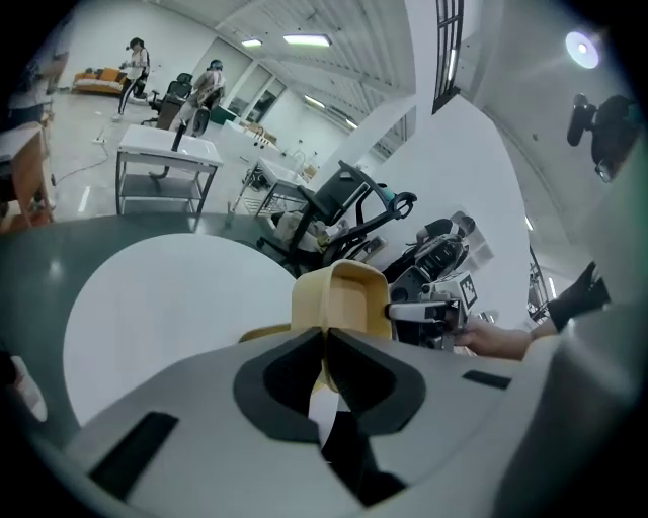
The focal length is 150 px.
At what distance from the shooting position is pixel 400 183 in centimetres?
219.7

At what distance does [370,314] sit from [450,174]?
111.01 inches

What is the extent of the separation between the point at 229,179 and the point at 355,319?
9.694 feet

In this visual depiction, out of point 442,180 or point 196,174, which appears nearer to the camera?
point 196,174

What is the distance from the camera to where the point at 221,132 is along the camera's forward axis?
8.193 ft

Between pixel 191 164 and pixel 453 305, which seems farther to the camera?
pixel 191 164

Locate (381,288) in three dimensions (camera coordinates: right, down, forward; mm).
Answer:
(85, 47, 213)

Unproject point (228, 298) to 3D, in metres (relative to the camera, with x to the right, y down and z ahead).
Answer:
(-0.186, 0.084, 0.267)

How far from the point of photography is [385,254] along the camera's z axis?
2438mm

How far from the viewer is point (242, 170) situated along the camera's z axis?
2708 millimetres

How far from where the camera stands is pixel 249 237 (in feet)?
4.267

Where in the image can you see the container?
[344, 298]

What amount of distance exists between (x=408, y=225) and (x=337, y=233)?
1.747 m

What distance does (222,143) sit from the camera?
2597mm

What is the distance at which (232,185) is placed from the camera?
217.7 cm

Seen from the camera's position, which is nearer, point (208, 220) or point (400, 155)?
point (208, 220)

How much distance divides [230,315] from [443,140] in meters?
3.283

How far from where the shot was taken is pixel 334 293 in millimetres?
172
